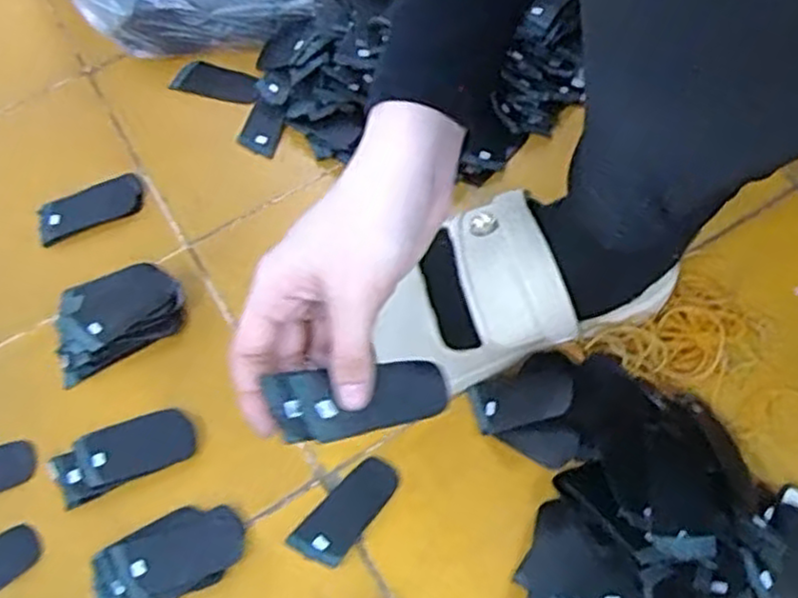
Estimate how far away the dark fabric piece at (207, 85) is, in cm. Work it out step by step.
Edge pixels: (177, 73), (258, 92)
Real size ~ 6.9 cm
Size in the image = sqrt((258 - 177)**2 + (92 - 73)**2) = 83 px
Focal length ~ 720 px
Distance = focal length * real size / size in the image = 720 * 6.9 / 83 = 59.9 cm
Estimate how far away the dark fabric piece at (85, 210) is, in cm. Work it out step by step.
Edge pixels: (39, 228), (143, 188)
Real size ~ 8.5 cm
Size in the image = sqrt((143 - 39)**2 + (228 - 188)**2) = 111 px
Distance = focal length * real size / size in the image = 720 * 8.5 / 111 = 55.1 cm
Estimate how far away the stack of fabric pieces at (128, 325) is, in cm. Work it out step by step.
Edge pixels: (57, 351), (181, 286)
Real size ~ 9.6 cm
Size in the image = sqrt((181 - 57)**2 + (351 - 286)**2) = 140 px
Distance = focal length * real size / size in the image = 720 * 9.6 / 140 = 49.4 cm
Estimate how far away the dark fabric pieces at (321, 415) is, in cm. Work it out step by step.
Edge pixels: (269, 410), (447, 394)
Real size ~ 8.6 cm
Size in the image = sqrt((447 - 269)**2 + (410 - 394)**2) = 179 px
Distance = focal length * real size / size in the image = 720 * 8.6 / 179 = 34.6 cm
